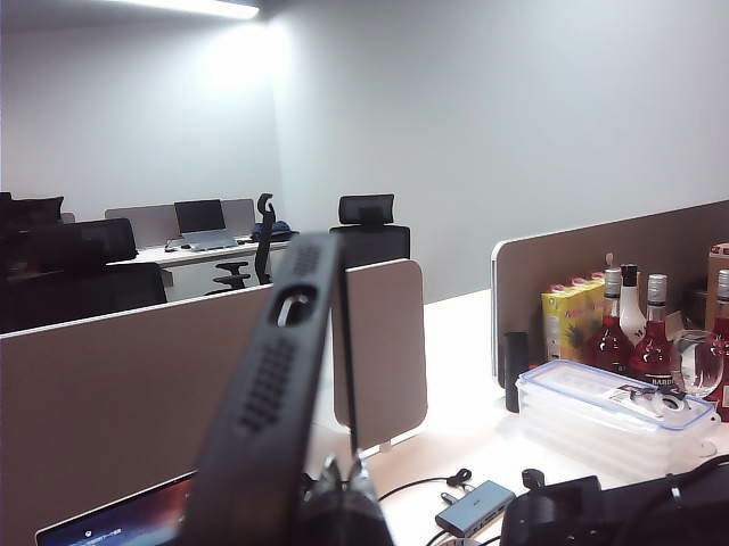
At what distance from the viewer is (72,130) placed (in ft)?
13.78

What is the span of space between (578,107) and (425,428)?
1950 millimetres

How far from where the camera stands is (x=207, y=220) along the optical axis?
13.790 feet

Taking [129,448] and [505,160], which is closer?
[129,448]

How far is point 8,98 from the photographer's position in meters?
3.96

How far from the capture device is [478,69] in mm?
2850

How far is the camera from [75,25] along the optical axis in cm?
410.1

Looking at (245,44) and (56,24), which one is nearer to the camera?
(56,24)

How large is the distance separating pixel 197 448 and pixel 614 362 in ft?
2.57

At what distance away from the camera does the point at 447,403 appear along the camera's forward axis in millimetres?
1123

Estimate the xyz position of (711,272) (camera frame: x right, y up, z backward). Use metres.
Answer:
(0.755, 0.004, -1.164)

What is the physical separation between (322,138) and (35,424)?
3.92 metres

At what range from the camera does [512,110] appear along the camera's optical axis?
271.4 cm

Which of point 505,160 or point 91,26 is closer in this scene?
point 505,160

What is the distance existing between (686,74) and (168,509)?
2.29m

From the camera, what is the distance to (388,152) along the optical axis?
361.4 centimetres

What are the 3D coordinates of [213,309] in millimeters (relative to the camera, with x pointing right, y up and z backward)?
(-223, -50, -719)
